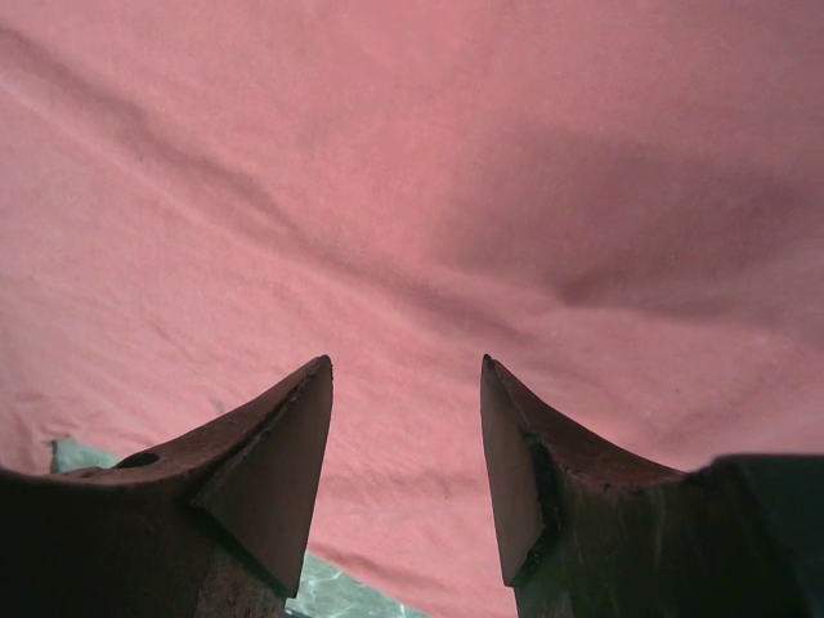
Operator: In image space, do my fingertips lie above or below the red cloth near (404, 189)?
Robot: Below
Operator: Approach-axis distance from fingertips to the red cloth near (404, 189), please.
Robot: Approx. 5.5cm
